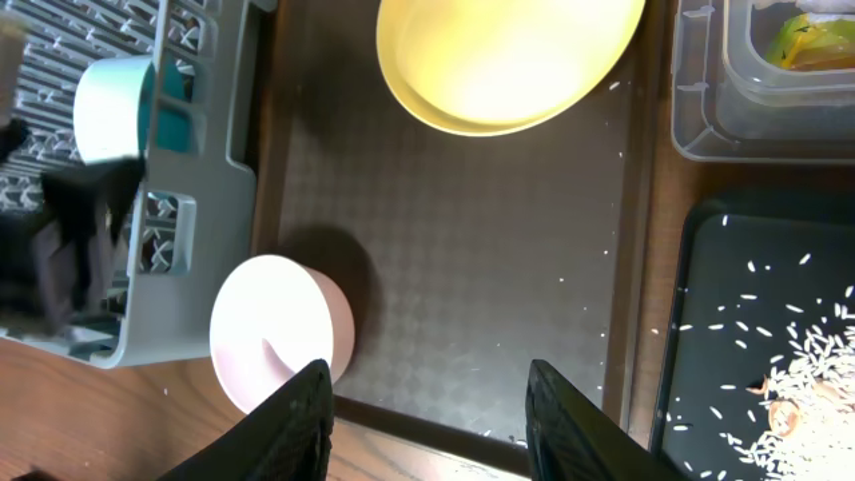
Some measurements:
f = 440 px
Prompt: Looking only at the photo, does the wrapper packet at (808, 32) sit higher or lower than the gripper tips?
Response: Higher

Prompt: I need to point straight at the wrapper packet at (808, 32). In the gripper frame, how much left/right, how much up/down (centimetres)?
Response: Right: 19.0 cm / up: 7.5 cm

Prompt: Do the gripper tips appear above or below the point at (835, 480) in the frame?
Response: Above

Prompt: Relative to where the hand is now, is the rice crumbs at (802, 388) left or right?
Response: Right

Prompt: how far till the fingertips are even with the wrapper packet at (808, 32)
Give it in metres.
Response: 0.166 m

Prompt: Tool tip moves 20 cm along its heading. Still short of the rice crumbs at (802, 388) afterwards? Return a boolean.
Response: False

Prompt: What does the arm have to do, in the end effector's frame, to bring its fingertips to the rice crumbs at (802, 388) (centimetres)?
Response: Right: 19.4 cm / down: 9.0 cm / forward: 9.9 cm

